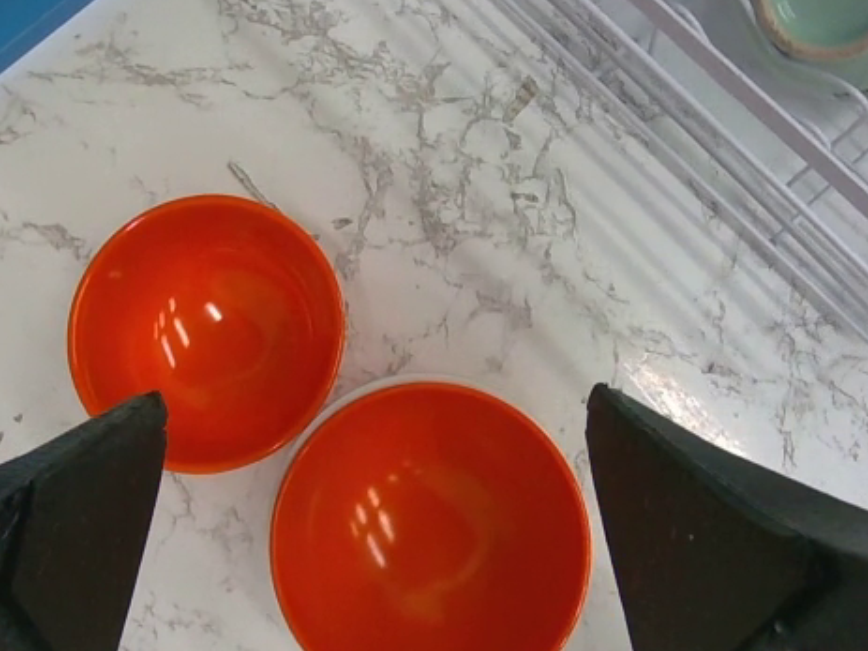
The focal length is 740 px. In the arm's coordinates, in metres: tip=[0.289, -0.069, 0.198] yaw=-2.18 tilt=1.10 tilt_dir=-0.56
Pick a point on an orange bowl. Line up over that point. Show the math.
Orange bowl: pixel (207, 304)
Where the gripper would land: (418, 443)
Offset right in the image: about -0.093 m
Offset up in the image: about 0.062 m
Image right, in the arm's axes = (cos(yaw), sin(yaw)) = (cos(-2.18), sin(-2.18)) = (-0.572, -0.820)
Image up, in the arm's axes = (-sin(yaw), cos(yaw)) = (0.820, -0.572)
Move = offset right * image right + offset up * image up = -0.093 * (-0.572, -0.820) + 0.062 * (0.820, -0.572) = (0.104, 0.041) m
Target = tip + move = (0.289, -0.069) + (0.104, 0.041) = (0.393, -0.028) m
Length of the move = sqrt(0.104^2 + 0.041^2) = 0.112 m
Lined up already (within 0.02 m)? 0.112 >= 0.02, so no
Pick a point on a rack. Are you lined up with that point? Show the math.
Rack: pixel (844, 190)
Where the gripper would land: (418, 443)
Offset right in the image: about 0.198 m
Offset up in the image: about 0.116 m
Image right, in the arm's axes = (cos(yaw), sin(yaw)) = (cos(-2.18), sin(-2.18)) = (-0.572, -0.820)
Image up, in the arm's axes = (-sin(yaw), cos(yaw)) = (0.820, -0.572)
Move = offset right * image right + offset up * image up = 0.198 * (-0.572, -0.820) + 0.116 * (0.820, -0.572) = (-0.018, -0.229) m
Target = tip + move = (0.289, -0.069) + (-0.018, -0.229) = (0.271, -0.298) m
Length of the move = sqrt((-0.018)^2 + (-0.229)^2) = 0.230 m
Lined up (within 0.02 m)? 0.230 >= 0.02, so no
